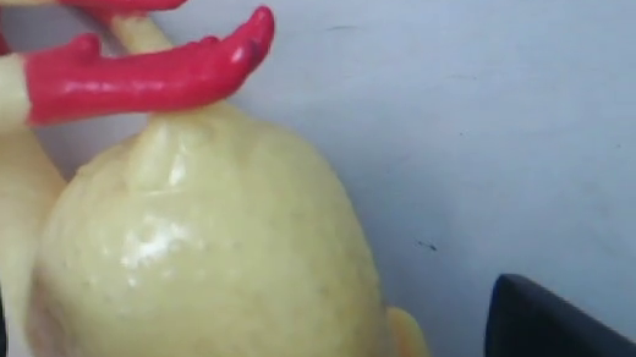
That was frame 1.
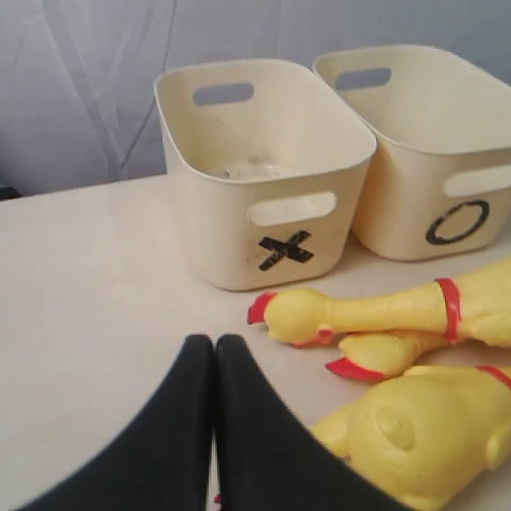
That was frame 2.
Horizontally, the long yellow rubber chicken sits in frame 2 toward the right.
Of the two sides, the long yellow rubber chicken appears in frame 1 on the left.
